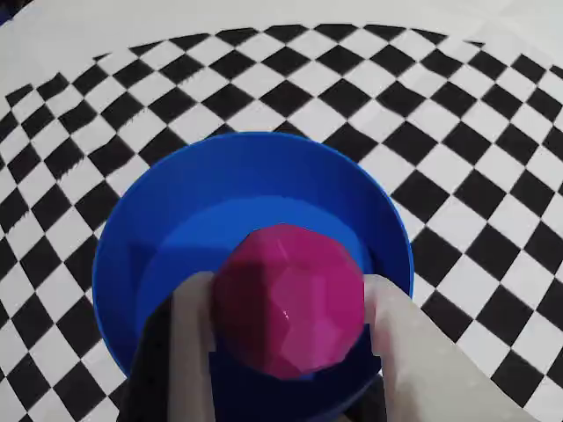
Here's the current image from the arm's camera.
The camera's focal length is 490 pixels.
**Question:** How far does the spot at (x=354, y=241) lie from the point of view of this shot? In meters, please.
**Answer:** 0.190

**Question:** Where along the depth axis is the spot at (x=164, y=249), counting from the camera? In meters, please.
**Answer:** 0.186

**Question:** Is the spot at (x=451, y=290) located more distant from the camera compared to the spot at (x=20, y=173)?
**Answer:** No.

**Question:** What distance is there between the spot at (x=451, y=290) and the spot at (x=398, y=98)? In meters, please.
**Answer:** 0.101

